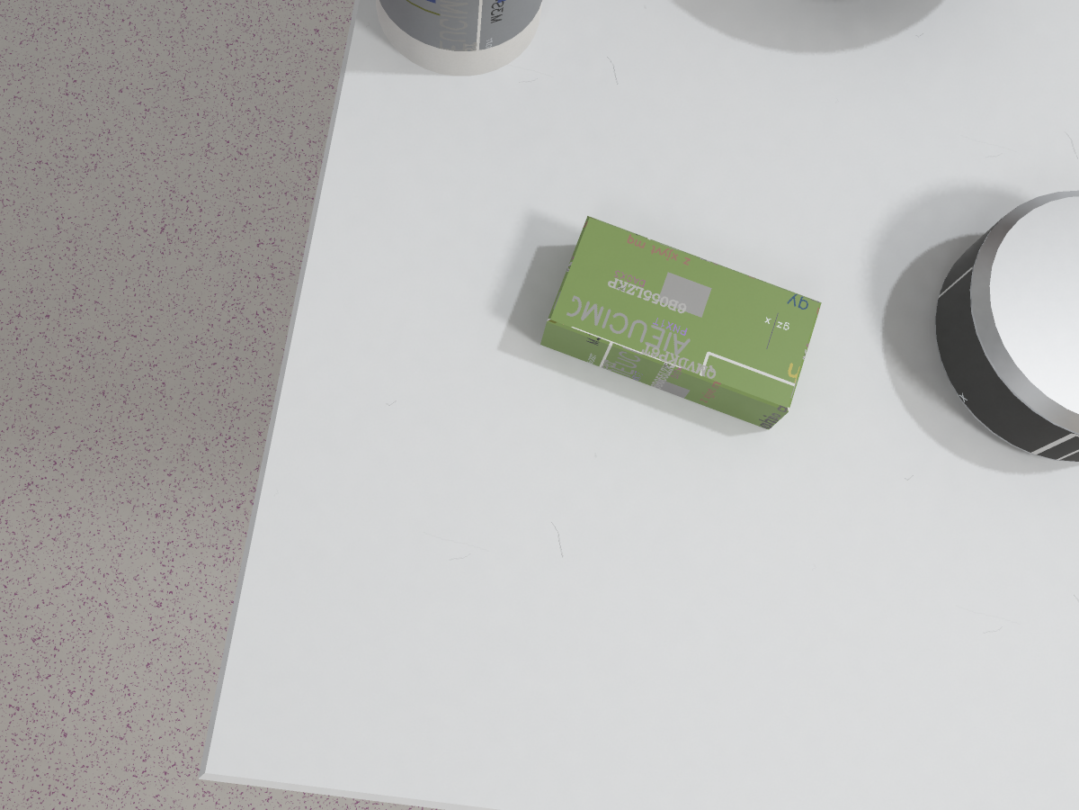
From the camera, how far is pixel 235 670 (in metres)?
0.33

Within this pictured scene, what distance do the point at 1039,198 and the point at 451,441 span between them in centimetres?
20.6

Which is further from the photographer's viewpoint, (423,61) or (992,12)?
(992,12)

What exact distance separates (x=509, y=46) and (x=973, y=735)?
0.887 feet

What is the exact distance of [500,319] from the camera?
36.8 centimetres

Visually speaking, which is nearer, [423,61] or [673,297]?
[673,297]

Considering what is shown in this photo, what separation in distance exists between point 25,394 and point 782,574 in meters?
1.13

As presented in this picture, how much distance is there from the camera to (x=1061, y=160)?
16.00 inches

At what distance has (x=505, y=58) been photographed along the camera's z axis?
0.39 metres

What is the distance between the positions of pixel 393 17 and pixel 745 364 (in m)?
0.17

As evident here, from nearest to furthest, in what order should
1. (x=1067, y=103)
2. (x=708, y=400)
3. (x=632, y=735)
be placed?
(x=632, y=735) < (x=708, y=400) < (x=1067, y=103)

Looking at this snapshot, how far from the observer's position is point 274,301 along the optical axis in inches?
52.26

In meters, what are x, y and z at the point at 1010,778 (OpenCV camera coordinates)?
(0.144, 0.114, 0.341)

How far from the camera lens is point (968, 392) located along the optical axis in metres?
0.36

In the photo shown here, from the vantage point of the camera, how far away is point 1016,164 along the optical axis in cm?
40.4

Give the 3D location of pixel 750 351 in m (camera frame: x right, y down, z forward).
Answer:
(0.066, -0.017, 0.349)

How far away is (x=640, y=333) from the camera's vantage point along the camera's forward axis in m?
0.35
